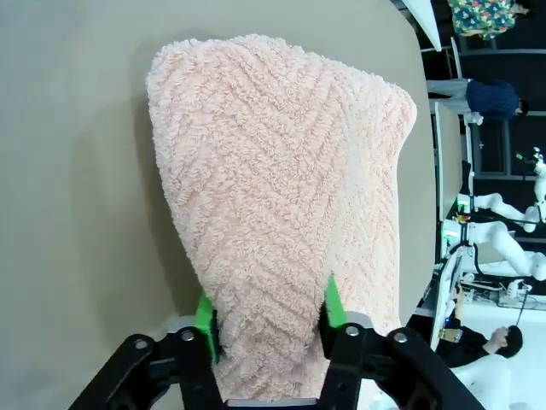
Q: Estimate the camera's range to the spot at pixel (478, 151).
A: 133.7 inches.
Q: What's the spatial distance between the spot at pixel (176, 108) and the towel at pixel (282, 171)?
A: approx 2.0 inches
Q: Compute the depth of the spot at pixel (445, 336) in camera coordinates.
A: Roughly 64.8 inches from the viewpoint.
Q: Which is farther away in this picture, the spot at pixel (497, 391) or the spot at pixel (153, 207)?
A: The spot at pixel (497, 391) sits farther back.
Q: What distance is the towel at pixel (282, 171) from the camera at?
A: Estimated at 4.9 inches.
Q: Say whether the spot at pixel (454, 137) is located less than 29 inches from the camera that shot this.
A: No.
